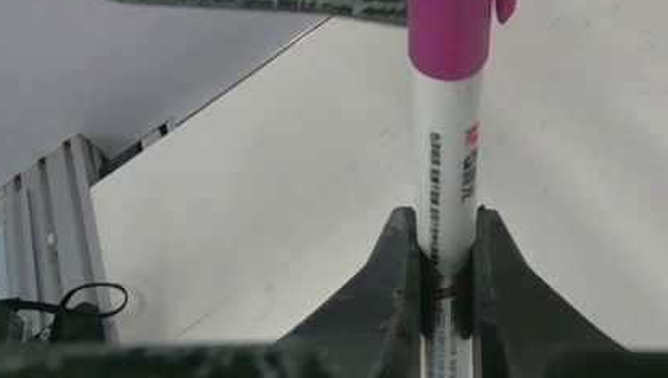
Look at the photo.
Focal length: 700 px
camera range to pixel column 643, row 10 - 0.473m
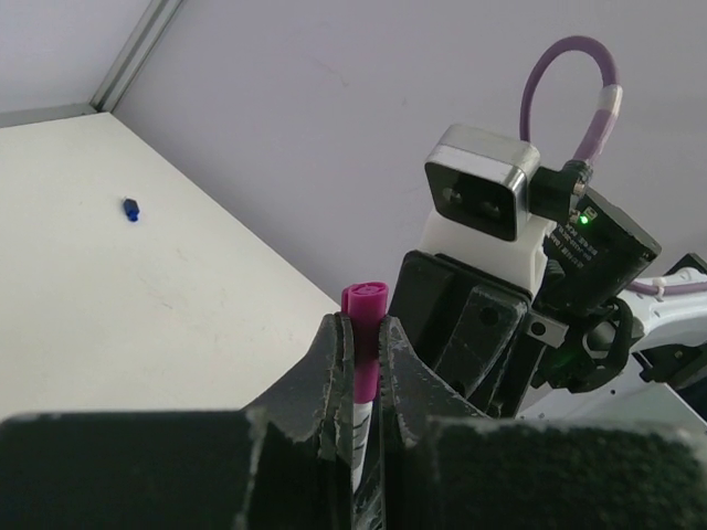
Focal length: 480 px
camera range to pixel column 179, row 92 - 0.809m
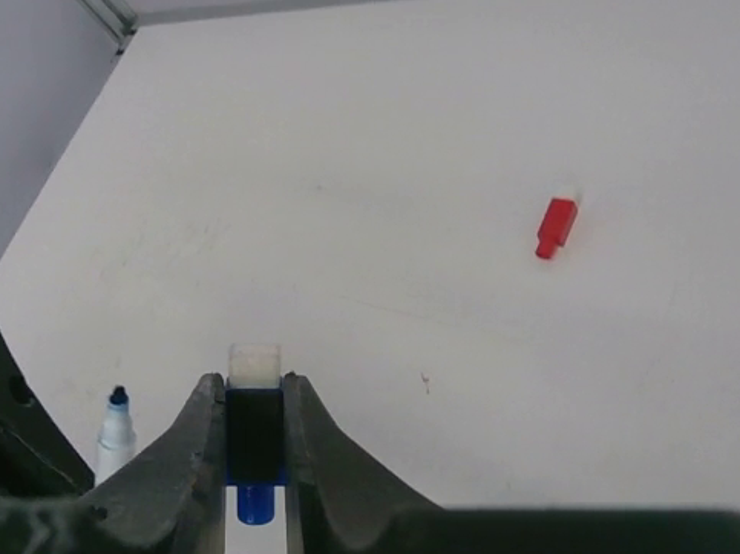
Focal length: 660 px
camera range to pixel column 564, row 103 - 0.433m
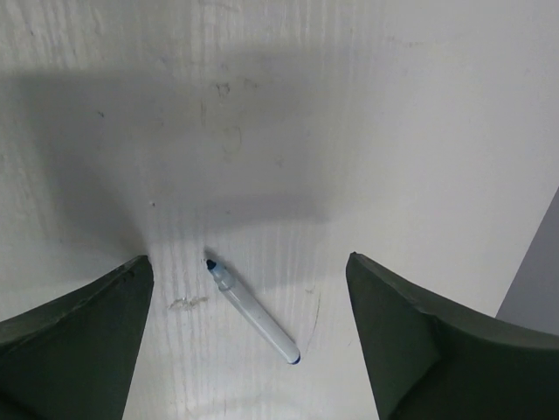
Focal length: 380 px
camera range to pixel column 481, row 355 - 0.064m
